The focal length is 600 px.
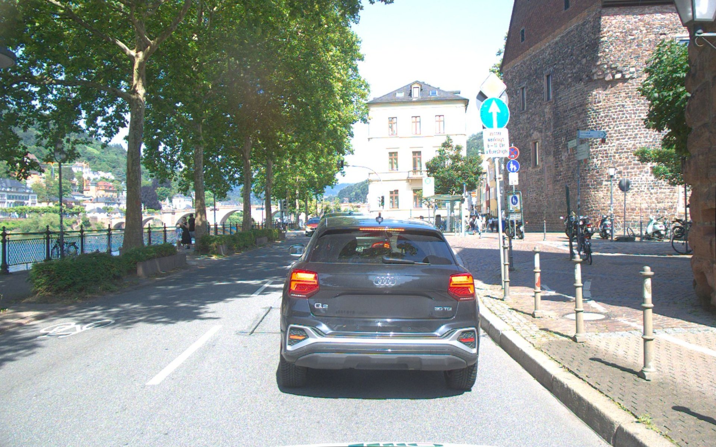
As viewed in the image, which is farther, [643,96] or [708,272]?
[643,96]

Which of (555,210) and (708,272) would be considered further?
(555,210)

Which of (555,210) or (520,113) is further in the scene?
(520,113)

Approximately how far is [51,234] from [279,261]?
748 centimetres

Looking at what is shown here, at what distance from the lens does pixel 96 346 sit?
7.56 metres

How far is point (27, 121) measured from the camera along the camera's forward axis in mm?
21660

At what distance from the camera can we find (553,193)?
45634mm

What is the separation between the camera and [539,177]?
48.2 m

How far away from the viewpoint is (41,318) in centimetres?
1022

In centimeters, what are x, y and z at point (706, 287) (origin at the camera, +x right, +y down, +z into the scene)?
(452, 84, 794)

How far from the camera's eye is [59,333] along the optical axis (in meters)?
8.75

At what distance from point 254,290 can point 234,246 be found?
18267 millimetres

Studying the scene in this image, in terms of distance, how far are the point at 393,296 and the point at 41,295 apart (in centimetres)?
964

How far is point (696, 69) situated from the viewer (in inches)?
315

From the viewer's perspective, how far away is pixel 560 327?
7.23 m

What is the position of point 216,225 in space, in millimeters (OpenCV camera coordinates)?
(-10323, 380, 42210)

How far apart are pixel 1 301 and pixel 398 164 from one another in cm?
5988

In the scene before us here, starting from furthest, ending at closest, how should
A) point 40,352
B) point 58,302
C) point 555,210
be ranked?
1. point 555,210
2. point 58,302
3. point 40,352

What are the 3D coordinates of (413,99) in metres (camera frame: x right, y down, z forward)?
(5.64, -13.13, 68.78)

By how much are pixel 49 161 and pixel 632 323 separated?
68.4 feet

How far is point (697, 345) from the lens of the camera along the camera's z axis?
603 centimetres

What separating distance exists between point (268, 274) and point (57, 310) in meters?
6.01

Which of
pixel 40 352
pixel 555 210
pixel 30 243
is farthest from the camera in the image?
pixel 555 210
